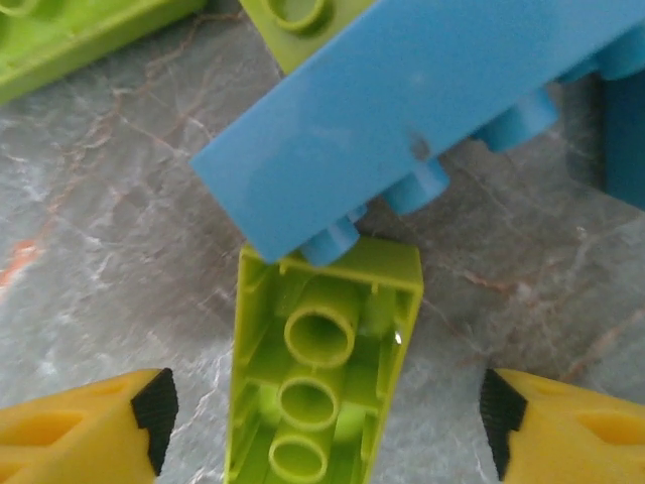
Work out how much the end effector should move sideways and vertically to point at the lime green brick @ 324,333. I'd say 0.001 meters to the left and 0.020 meters up.
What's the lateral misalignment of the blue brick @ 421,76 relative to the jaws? 0.011 meters to the right, more or less.
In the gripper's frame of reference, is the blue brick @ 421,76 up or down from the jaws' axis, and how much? 0.069 meters up.
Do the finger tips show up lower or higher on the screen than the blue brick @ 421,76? The finger tips are lower in the picture.
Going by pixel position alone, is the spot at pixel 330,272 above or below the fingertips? The spot at pixel 330,272 appears above the fingertips in the photo.
